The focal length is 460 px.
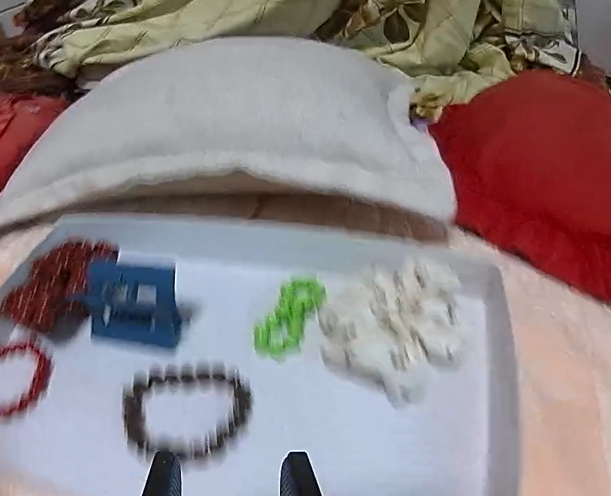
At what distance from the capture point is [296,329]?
0.905 feet

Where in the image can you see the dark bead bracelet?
(188, 414)

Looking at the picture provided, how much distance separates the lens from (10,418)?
0.748 ft

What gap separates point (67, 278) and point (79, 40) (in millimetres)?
648

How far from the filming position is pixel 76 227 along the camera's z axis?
345 millimetres

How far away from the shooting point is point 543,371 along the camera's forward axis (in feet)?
0.855

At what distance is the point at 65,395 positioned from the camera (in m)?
0.244

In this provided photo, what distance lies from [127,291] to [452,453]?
8.28 inches

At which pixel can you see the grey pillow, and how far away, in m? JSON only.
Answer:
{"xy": [233, 133], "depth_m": 0.342}

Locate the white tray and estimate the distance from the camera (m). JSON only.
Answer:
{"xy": [500, 418], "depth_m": 0.221}

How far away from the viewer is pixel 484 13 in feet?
2.580

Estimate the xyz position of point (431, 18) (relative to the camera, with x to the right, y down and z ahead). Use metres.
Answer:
(0.252, -0.443, 0.785)

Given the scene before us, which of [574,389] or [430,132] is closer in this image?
[574,389]

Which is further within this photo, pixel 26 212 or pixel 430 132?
pixel 430 132

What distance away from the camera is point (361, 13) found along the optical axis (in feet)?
2.536

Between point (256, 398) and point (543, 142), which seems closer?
point (256, 398)

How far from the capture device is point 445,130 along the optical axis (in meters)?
0.488

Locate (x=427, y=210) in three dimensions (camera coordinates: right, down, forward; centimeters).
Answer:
(8.5, -2.8, 31.7)

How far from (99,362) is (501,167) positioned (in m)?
0.361

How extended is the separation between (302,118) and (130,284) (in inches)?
6.94
